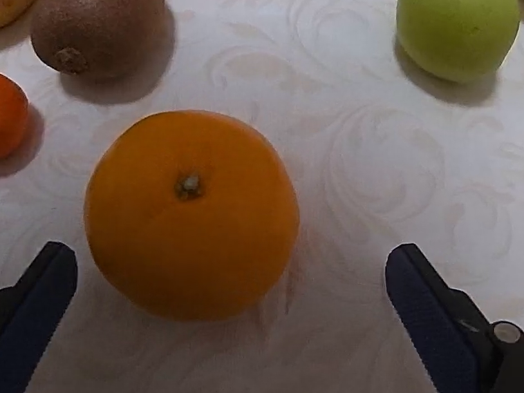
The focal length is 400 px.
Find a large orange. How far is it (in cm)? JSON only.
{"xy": [192, 215], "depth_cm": 8.5}
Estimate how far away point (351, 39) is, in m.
0.159
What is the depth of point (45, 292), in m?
0.086
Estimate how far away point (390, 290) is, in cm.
10.4
